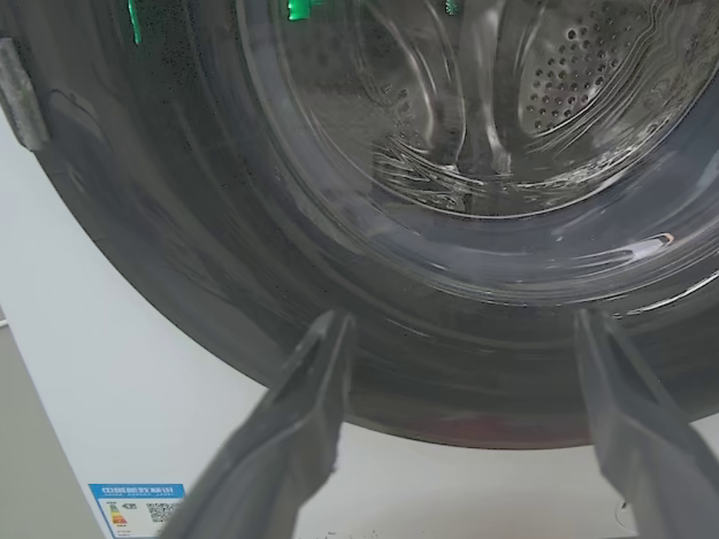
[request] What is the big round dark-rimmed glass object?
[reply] It is the door of a front-loading washing machine.
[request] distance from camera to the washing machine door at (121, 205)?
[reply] 29.1 cm.
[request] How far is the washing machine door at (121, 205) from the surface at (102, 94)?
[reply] 5.0 cm.
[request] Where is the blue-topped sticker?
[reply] It is on the white front panel, below and to the left of the round door.
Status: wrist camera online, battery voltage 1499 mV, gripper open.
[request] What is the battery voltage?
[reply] 1499 mV
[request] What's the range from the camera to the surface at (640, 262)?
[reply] 33.4 cm.
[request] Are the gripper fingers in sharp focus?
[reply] No, they look soft and blurry.
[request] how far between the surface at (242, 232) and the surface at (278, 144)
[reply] 5.2 cm.
